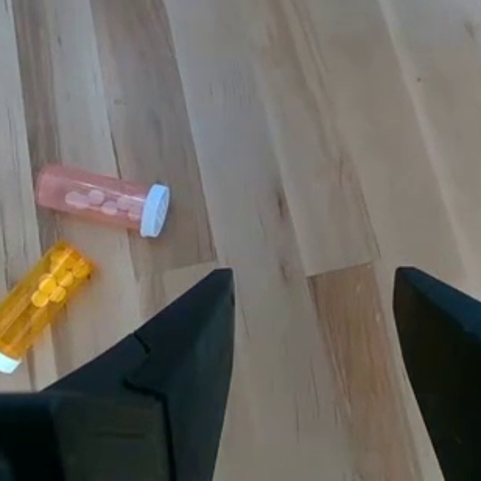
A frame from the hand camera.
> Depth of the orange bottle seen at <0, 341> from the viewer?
22.5 cm
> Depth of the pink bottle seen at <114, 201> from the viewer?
25.7 cm
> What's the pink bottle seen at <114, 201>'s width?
2.3 cm
